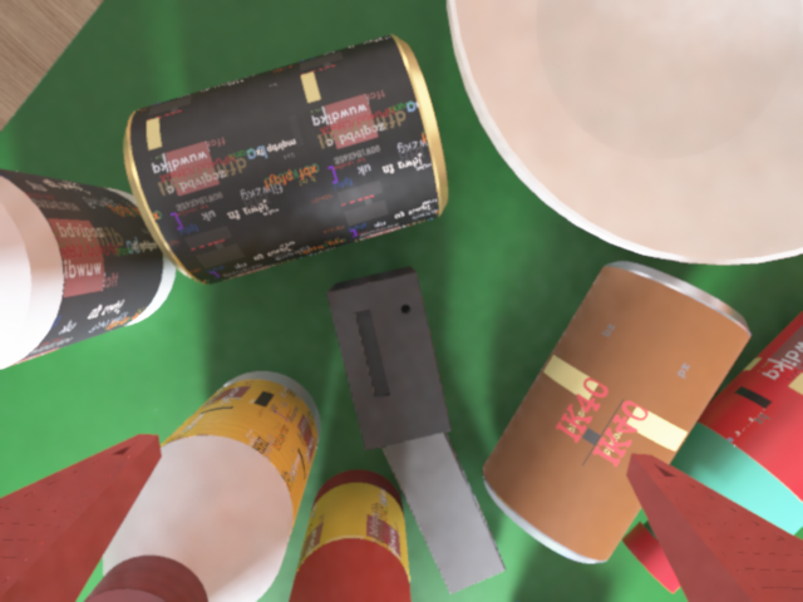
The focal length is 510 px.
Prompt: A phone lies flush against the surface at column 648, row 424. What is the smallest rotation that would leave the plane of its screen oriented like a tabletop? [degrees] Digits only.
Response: 0

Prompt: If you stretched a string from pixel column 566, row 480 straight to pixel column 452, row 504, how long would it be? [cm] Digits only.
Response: 6.6

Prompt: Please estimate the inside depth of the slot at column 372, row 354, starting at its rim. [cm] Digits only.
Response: 0.3

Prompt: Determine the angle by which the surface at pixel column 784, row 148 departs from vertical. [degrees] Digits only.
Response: 60

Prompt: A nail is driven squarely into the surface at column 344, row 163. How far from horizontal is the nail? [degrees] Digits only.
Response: 75

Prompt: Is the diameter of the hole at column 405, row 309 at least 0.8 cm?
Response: No.

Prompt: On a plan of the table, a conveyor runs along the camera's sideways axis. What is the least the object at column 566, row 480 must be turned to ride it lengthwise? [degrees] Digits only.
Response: 61

